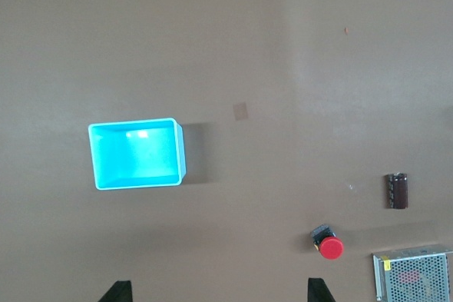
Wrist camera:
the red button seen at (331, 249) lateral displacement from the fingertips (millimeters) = right by 157
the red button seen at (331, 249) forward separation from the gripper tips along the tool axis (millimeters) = 309
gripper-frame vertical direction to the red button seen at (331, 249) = down
